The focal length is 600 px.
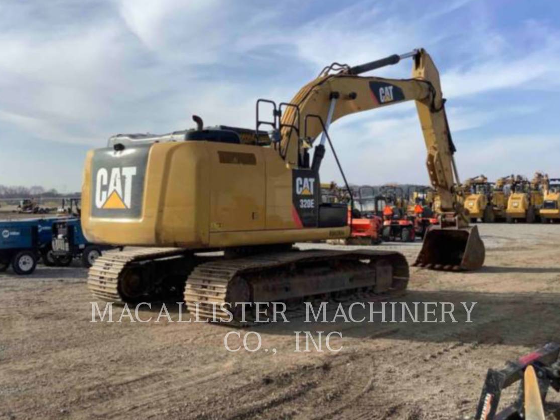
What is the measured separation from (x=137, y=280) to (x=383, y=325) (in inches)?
156

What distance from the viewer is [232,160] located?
8259 mm

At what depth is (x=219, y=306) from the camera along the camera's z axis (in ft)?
26.2

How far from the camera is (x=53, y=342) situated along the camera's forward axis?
7403 millimetres

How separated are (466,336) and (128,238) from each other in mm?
4576

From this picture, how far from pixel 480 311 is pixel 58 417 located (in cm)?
664

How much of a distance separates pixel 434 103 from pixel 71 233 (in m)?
9.68

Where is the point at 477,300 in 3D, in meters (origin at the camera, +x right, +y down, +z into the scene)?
(3.36, 1.55, 10.43)

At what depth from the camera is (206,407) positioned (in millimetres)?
5191

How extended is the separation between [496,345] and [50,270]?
1175cm

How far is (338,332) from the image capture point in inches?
315

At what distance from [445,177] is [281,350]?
8.30 m

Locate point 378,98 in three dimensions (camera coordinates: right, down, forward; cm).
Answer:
(188, -212, 1149)

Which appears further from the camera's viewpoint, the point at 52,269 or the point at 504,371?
the point at 52,269

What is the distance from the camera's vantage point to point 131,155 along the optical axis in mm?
8224

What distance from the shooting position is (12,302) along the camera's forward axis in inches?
408

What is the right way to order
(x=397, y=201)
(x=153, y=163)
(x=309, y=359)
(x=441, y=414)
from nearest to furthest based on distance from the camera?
(x=441, y=414) → (x=309, y=359) → (x=153, y=163) → (x=397, y=201)

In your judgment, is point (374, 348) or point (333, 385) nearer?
point (333, 385)

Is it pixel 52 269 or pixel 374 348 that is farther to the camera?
pixel 52 269

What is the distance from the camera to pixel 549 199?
3884cm

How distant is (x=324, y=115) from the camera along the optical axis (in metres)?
10.2

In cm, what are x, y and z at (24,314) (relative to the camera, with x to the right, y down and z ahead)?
(-390, 159, 922)

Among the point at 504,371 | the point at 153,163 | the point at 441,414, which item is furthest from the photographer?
the point at 153,163
